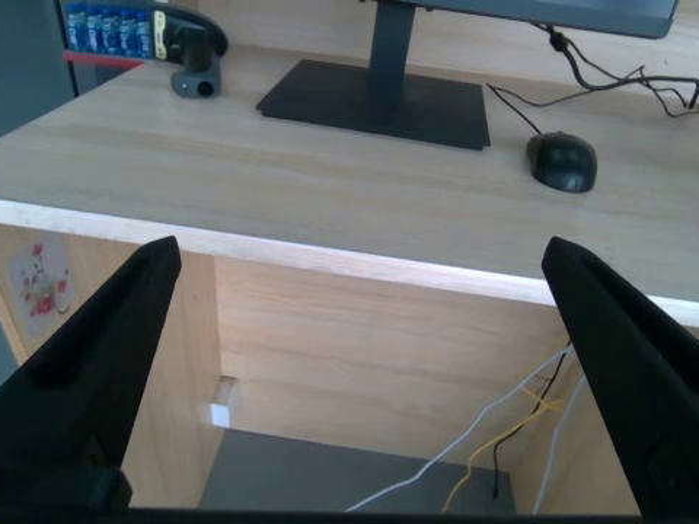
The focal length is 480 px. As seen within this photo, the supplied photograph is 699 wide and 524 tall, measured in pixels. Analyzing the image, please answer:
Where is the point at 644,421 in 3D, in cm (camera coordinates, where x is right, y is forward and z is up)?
(5.6, 9.0, -3.0)

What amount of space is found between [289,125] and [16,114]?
7.831 ft

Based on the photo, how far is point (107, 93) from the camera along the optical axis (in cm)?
43.4

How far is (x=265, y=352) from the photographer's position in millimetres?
947

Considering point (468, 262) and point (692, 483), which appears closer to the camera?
point (692, 483)

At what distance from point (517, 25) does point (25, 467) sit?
2.320 feet

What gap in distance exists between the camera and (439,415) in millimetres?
1010

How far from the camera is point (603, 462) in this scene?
775 millimetres

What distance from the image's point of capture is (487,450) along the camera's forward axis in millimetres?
1048

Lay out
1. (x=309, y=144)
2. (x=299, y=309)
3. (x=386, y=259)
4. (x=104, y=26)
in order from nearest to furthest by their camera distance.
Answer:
1. (x=386, y=259)
2. (x=309, y=144)
3. (x=299, y=309)
4. (x=104, y=26)

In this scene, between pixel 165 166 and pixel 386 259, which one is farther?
pixel 165 166

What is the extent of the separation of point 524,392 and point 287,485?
1.782 ft

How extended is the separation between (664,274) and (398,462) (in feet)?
2.951

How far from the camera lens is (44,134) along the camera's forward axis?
349 mm

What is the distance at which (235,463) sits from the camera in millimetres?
1038

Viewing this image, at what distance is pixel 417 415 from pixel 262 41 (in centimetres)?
78.6

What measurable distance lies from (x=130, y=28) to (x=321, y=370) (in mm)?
1230

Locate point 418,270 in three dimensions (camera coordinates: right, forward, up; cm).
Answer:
(4.0, 27.1, -0.5)

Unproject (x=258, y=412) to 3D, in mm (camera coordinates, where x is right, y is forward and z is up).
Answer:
(-207, 1063, -346)

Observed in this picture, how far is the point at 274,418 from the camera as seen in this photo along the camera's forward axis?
3.506 feet

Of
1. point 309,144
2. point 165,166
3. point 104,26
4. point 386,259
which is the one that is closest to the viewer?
point 386,259

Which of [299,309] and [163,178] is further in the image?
[299,309]

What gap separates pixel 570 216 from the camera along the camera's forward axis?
34.2 centimetres
